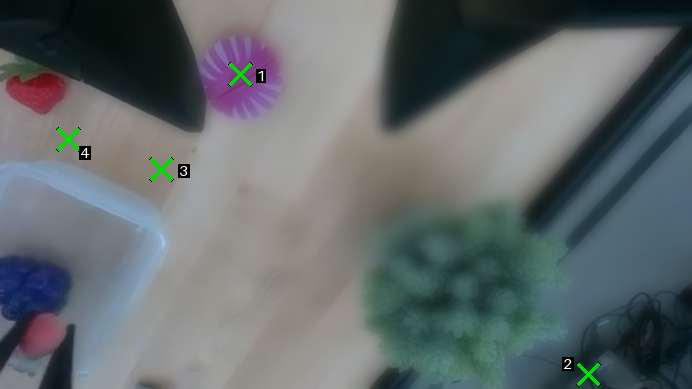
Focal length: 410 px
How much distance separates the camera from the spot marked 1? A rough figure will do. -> The camera is 26 cm from the spot marked 1.
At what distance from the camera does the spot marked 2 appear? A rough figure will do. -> The spot marked 2 sits about 199 cm away.
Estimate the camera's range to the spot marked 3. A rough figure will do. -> Estimated at 31 cm.
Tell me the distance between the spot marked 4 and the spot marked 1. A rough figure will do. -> ~14 cm
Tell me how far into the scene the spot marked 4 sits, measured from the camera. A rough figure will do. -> Looks like 29 cm.
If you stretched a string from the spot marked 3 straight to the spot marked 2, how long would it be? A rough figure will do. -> They're about 228 cm apart.
